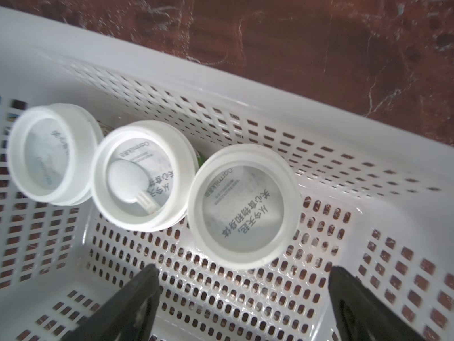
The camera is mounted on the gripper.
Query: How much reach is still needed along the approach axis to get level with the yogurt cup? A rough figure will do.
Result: 4 cm
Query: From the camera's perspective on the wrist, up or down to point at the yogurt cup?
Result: Up
